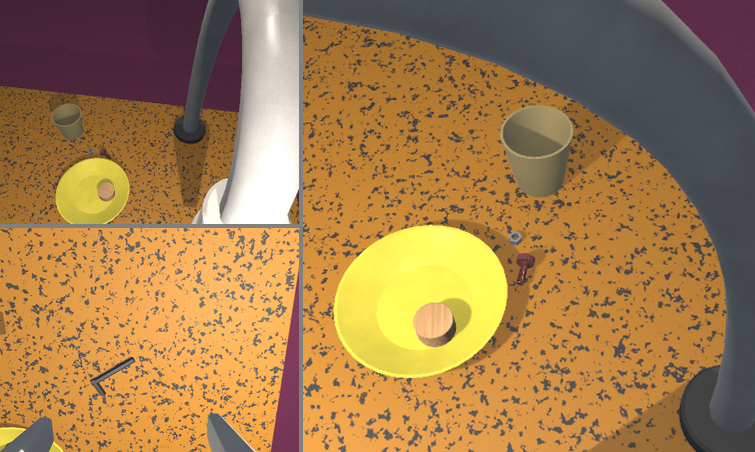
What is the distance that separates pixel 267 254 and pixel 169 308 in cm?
14.9

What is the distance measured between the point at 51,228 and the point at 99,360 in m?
0.19

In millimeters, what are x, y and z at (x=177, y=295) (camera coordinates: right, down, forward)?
(39, -60, 387)

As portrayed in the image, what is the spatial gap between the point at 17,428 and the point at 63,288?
0.21m

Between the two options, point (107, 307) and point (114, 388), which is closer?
point (107, 307)

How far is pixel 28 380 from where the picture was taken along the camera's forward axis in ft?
1.36

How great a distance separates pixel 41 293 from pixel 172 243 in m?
0.19

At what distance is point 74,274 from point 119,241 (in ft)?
0.24

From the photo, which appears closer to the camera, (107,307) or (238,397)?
(107,307)

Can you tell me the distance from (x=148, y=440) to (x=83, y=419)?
10.6 centimetres

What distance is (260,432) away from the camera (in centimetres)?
44.7

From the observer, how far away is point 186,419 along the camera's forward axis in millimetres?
438

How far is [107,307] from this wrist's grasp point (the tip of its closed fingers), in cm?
26.8

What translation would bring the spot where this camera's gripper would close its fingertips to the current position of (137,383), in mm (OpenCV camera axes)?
(-8, 21, 280)

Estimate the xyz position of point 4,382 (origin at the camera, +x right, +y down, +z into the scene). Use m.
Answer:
(-0.212, 0.063, 0.414)

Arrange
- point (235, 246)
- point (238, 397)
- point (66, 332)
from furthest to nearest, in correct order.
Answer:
point (238, 397), point (66, 332), point (235, 246)

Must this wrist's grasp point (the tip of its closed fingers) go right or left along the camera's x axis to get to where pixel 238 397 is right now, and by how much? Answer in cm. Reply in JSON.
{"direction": "right", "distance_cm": 14.4}

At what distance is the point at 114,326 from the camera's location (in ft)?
1.30

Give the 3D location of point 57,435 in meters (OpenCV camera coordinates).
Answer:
(-0.142, 0.148, 0.440)

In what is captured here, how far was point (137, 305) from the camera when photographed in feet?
1.28

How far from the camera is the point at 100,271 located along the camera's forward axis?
14.83 inches

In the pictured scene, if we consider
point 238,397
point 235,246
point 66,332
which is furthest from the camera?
point 238,397

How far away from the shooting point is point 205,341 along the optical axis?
0.41 metres

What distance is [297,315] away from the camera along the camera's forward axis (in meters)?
1.15

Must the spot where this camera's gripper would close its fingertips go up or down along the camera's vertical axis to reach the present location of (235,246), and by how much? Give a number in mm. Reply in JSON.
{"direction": "up", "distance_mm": 166}

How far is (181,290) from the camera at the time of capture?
0.39 metres

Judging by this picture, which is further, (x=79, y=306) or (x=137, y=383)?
(x=137, y=383)
